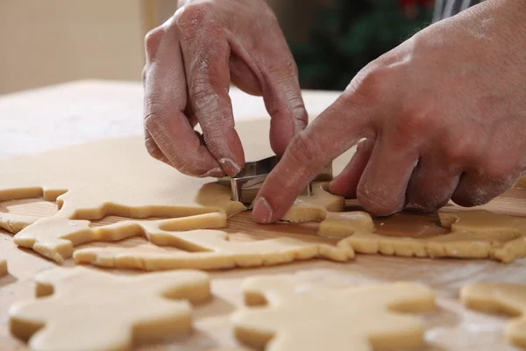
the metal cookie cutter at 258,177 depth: 54.4 centimeters
